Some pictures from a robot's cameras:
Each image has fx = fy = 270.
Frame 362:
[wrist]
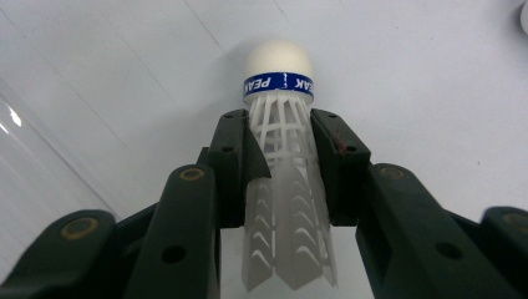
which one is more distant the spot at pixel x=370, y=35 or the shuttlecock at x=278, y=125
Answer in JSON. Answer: {"result": "spot at pixel x=370, y=35"}
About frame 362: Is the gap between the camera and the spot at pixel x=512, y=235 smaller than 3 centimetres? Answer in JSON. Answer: {"result": false}
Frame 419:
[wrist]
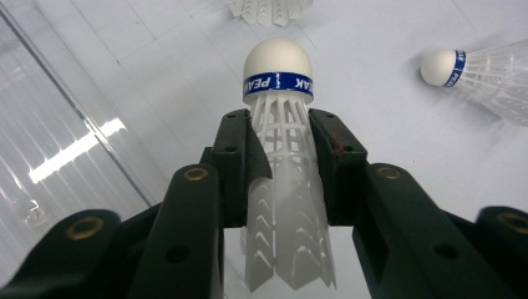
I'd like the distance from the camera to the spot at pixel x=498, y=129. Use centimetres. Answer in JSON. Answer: {"result_cm": 21.3}
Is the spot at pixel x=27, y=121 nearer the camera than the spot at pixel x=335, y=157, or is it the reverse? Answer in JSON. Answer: {"result": "spot at pixel x=335, y=157"}
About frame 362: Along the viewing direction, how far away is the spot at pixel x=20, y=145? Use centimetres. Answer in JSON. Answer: {"result_cm": 11.2}
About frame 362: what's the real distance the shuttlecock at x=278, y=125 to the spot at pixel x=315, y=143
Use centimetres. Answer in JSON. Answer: {"result_cm": 1.8}
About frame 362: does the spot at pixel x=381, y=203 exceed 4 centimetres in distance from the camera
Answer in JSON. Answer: {"result": true}
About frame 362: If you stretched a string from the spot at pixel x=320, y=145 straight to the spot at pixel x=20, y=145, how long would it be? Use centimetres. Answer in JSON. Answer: {"result_cm": 12.3}
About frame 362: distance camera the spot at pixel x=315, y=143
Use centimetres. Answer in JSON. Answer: {"result_cm": 9.2}
